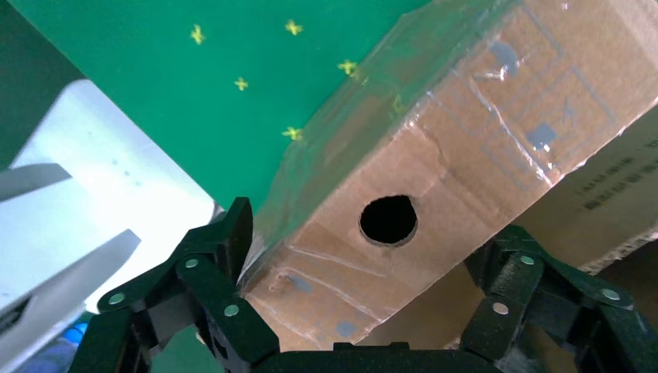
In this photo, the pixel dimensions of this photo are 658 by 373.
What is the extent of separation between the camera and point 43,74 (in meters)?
0.367

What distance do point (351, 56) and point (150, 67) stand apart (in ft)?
0.661

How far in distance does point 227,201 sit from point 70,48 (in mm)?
218

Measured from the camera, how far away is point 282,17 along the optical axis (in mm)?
303

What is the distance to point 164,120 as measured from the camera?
13.94 inches

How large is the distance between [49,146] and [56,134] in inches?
0.79

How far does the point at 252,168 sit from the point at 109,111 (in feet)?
0.583

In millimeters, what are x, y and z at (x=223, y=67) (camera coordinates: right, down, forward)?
(-104, -119, 327)

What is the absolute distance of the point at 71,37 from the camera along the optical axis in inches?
13.19

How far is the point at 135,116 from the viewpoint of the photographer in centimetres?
35.4

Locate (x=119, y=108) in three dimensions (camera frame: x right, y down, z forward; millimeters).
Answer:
(-221, -86, 352)

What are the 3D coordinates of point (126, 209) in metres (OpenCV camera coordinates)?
(-0.257, 0.024, 0.422)

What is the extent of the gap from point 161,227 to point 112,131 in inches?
4.93

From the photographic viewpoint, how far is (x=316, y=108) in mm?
328

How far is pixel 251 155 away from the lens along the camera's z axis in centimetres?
35.5

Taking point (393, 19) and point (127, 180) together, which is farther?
point (127, 180)

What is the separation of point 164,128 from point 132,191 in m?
0.109

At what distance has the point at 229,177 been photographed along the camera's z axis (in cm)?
36.6

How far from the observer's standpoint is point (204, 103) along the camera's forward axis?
343mm
